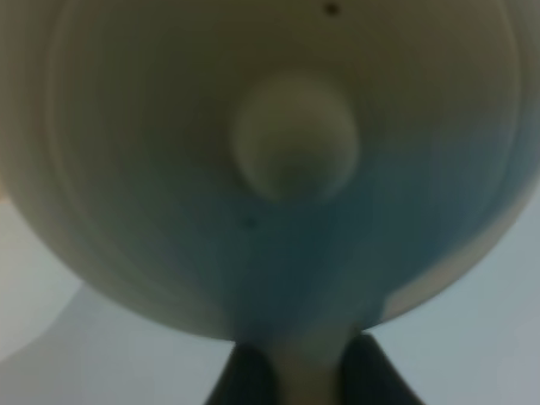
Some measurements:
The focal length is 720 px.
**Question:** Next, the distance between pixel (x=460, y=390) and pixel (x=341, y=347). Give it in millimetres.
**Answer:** 389

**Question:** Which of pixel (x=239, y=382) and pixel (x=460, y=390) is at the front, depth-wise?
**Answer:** pixel (x=239, y=382)

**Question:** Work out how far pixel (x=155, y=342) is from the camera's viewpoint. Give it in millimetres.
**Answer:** 618

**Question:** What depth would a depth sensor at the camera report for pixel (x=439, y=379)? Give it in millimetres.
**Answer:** 477

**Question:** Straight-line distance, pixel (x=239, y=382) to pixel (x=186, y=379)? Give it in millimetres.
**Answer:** 529

